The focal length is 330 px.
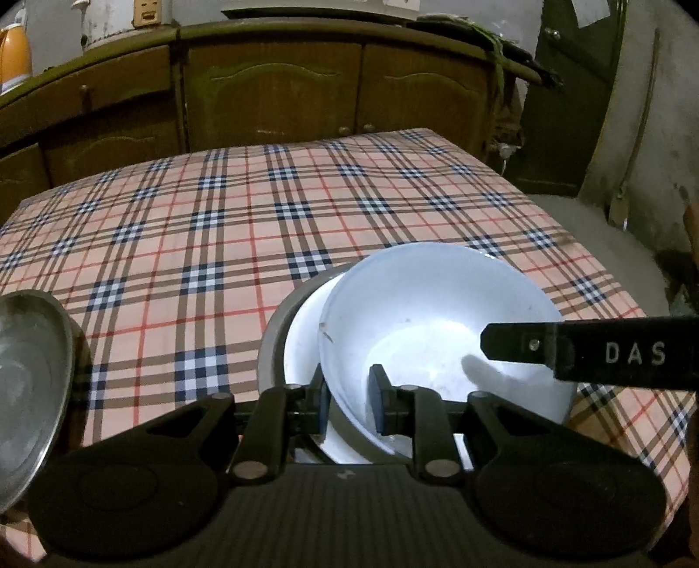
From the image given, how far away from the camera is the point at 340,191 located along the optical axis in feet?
1.29

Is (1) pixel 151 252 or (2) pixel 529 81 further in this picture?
(2) pixel 529 81

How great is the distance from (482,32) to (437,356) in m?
0.77

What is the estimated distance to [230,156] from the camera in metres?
0.45

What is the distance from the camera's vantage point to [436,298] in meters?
0.18

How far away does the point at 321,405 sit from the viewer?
0.349ft

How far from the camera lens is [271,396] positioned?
9.7 cm

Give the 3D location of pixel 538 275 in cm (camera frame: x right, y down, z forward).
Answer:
(20.5, -2.5, 30.9)

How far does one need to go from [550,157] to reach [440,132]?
1.23 m

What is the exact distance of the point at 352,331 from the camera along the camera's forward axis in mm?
164

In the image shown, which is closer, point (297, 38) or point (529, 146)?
point (297, 38)

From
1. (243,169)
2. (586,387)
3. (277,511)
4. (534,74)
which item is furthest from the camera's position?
(534,74)

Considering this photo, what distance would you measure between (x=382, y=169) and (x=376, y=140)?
0.14 meters

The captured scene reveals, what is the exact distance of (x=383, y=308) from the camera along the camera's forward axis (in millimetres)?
178

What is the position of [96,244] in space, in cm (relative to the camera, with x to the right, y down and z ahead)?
(-28.2, -6.1, 28.2)

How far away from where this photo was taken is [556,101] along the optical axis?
3.865 ft

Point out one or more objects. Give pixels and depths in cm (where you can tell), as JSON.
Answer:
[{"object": "steel plate", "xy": [26, 385]}, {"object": "white bowl", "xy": [415, 306], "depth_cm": 18.5}, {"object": "plaid table", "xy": [219, 219], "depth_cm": 32.6}, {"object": "steel bowl", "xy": [271, 332]}]

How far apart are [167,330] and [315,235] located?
17.0cm
